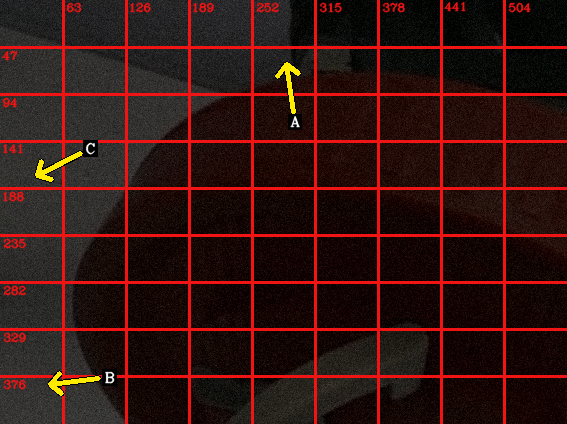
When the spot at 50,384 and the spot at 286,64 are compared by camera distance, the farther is the spot at 286,64.
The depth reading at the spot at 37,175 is 0.599 m.
